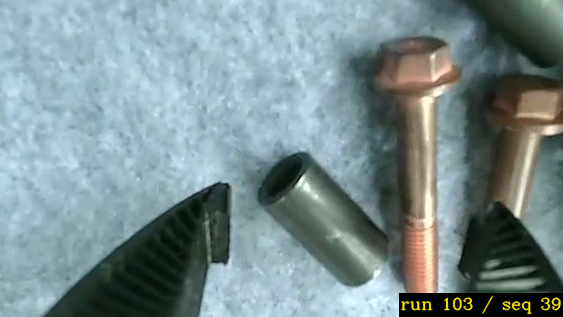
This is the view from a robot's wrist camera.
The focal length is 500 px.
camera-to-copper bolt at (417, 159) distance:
124 mm
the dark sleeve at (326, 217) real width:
16 mm
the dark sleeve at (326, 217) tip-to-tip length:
37 mm
